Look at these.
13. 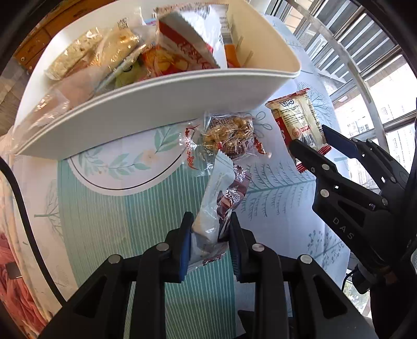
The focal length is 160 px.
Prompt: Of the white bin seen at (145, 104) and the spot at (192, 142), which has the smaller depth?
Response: The white bin seen at (145, 104)

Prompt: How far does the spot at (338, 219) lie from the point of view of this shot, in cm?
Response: 6.5 cm

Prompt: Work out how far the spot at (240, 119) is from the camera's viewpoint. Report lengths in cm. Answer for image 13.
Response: 13.4 cm

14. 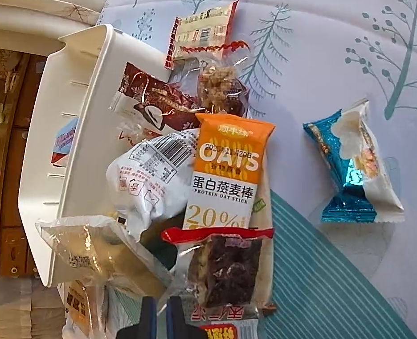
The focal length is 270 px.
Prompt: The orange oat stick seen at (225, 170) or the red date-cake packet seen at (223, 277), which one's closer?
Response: The red date-cake packet

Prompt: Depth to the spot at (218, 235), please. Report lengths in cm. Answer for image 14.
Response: 15.5 cm

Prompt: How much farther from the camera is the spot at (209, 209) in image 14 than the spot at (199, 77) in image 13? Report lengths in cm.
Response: 9.2 cm

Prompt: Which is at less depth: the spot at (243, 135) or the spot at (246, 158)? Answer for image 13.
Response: The spot at (243, 135)

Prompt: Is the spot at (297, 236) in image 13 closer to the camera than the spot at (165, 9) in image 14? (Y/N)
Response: Y

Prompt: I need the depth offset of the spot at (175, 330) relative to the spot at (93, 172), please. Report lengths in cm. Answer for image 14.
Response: -17.5 cm

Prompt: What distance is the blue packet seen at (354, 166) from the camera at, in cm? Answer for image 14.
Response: 13.7 cm

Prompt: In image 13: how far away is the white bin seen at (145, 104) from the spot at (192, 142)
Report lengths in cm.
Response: 4.9 cm

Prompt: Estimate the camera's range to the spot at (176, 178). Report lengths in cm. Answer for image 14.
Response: 18.5 cm

